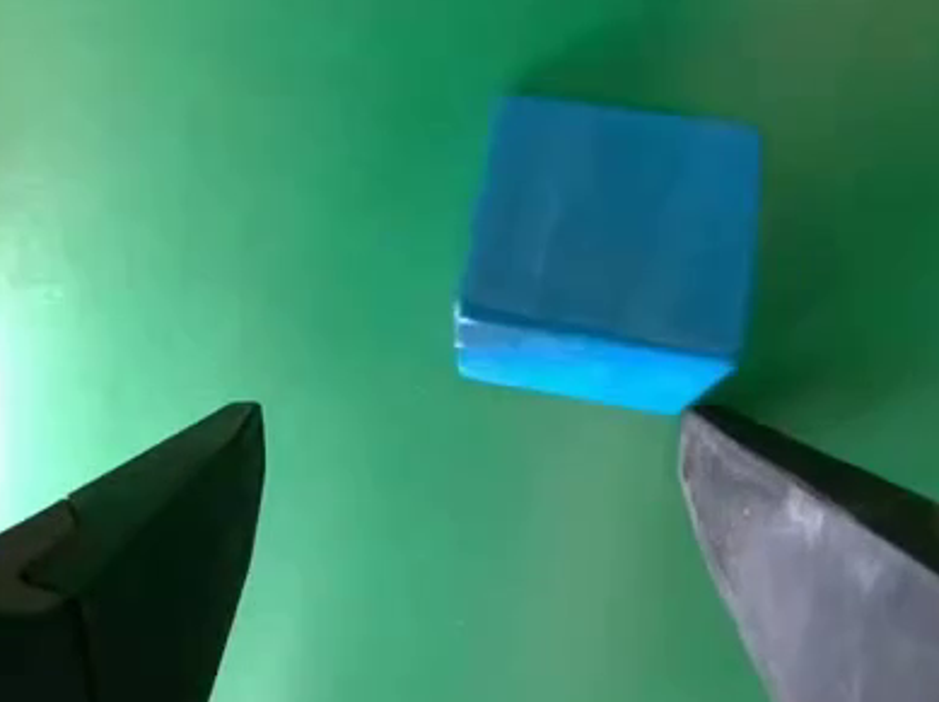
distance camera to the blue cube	2.9 inches
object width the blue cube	1.1 inches
